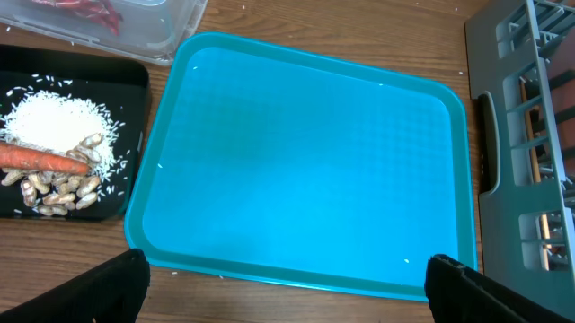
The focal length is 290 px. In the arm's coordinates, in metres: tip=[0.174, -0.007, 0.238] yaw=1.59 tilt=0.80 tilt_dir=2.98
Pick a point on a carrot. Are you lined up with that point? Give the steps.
Carrot: pixel (22, 158)
Spot straight below the gripper: (247, 261)
Error right in the image ~ -0.231 m
Error up in the image ~ 0.096 m
Image right, in the arm's axes = (cos(yaw), sin(yaw)) = (cos(1.59), sin(1.59)) = (-0.019, 1.000)
Image up, in the arm's axes = (-sin(yaw), cos(yaw)) = (-1.000, -0.019)
Move = error right * image right + error up * image up = -0.231 * (-0.019, 1.000) + 0.096 * (-1.000, -0.019) = (-0.092, -0.233) m
New position = tip + move = (0.174, -0.007) + (-0.092, -0.233) = (0.082, -0.240) m
Length of the move = sqrt((-0.092)**2 + (-0.233)**2) = 0.251 m
Lined up (within 0.02 m)? 0.251 >= 0.02, so no
